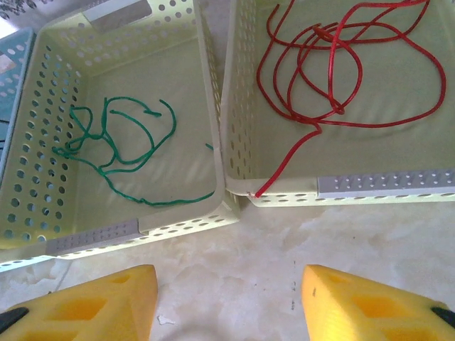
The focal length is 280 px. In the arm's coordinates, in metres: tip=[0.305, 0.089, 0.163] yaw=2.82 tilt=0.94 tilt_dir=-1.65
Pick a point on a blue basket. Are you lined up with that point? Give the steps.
Blue basket: pixel (16, 45)
Going straight down, the gripper lands at: (286, 295)
Offset right in the picture ≈ -0.307 m
Offset up in the picture ≈ 0.298 m
Picture right, in the arm's axes = (cos(yaw), sin(yaw)) = (cos(2.82), sin(2.82)) = (-0.949, 0.316)
Picture up, in the arm's axes = (-sin(yaw), cos(yaw)) = (-0.316, -0.949)
Move = offset right * picture right + offset up * picture up = -0.307 * (-0.949, 0.316) + 0.298 * (-0.316, -0.949) = (0.197, -0.380) m
Goal = tip + move = (0.305, 0.089) + (0.197, -0.380) = (0.502, -0.291) m
Distance to move = sqrt(0.197^2 + (-0.380)^2) = 0.428 m
Lined up (within 0.02 m)? 0.428 >= 0.02, so no
